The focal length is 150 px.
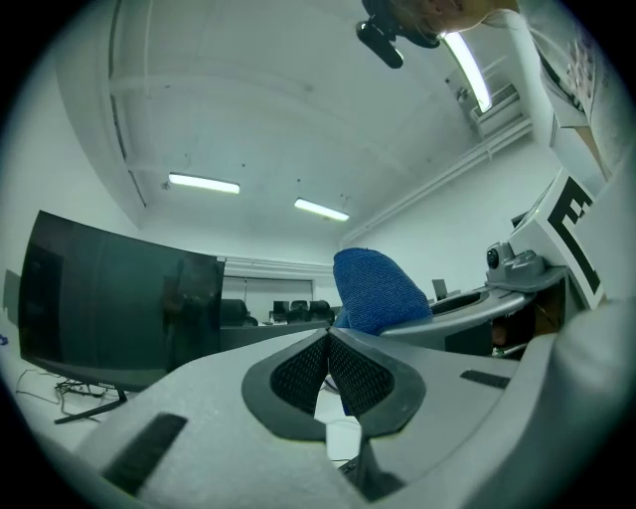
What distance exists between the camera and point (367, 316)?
11.2 centimetres

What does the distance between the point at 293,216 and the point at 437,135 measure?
3.496 m

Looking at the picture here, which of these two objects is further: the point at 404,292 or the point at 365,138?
the point at 365,138

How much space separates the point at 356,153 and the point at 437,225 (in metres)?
1.965

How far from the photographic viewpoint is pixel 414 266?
2.721 m

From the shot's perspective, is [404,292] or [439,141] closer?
[404,292]

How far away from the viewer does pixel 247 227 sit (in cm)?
339.6

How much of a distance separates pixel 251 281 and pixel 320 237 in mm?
2213

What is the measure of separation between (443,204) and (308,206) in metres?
2.536

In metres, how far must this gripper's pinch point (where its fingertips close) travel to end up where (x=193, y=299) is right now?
0.383

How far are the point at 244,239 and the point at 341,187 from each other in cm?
247.9

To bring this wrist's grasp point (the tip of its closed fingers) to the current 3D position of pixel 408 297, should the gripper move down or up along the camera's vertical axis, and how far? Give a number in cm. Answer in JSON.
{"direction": "up", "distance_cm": 1.9}

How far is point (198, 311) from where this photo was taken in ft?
0.977

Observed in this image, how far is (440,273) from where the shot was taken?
7.467ft

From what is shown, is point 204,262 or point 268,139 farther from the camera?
point 268,139

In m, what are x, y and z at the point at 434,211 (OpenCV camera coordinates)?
(2.125, -0.840, 2.439)

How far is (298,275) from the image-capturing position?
3925 mm

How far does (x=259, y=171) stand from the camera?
2449 mm

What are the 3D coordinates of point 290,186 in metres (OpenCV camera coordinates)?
(-0.669, -1.408, 2.885)

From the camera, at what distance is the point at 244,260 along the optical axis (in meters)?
2.858

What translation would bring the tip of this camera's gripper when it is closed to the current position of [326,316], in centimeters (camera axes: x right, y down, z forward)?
(3.8, 89.3, 210.6)

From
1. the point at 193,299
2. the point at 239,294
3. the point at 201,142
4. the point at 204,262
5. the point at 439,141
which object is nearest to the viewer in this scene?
the point at 193,299

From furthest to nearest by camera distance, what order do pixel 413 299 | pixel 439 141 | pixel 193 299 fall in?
pixel 439 141 > pixel 193 299 > pixel 413 299

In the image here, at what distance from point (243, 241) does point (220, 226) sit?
670 mm

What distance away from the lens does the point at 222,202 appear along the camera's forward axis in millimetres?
2935

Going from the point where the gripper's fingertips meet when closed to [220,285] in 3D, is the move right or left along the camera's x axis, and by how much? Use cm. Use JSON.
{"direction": "left", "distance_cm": 28.5}

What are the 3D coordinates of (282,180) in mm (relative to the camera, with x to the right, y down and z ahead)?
(-797, -1467, 2723)
